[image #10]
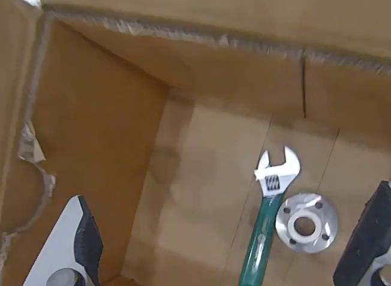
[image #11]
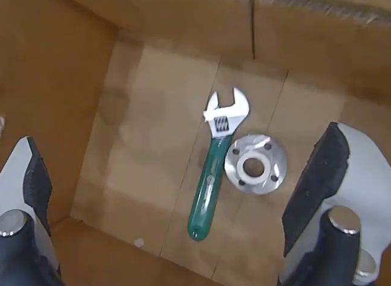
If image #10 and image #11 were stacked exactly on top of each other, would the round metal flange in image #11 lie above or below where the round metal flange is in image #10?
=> above
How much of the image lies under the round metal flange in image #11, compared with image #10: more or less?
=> more
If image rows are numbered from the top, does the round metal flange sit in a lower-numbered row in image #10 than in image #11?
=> no
